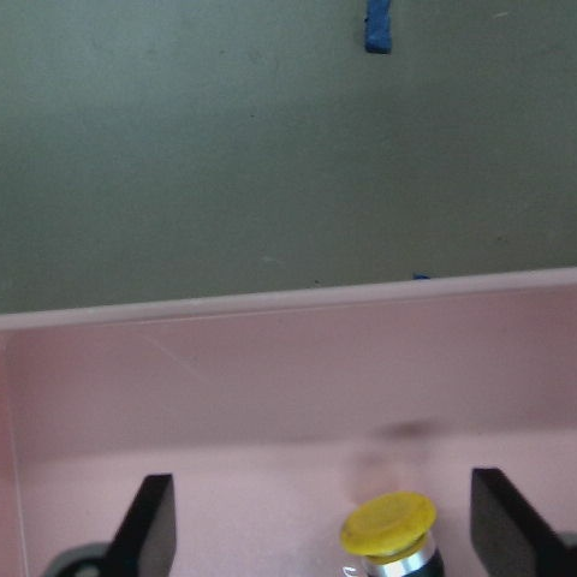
gripper tip distance to the button at (386, 525) - 6 centimeters
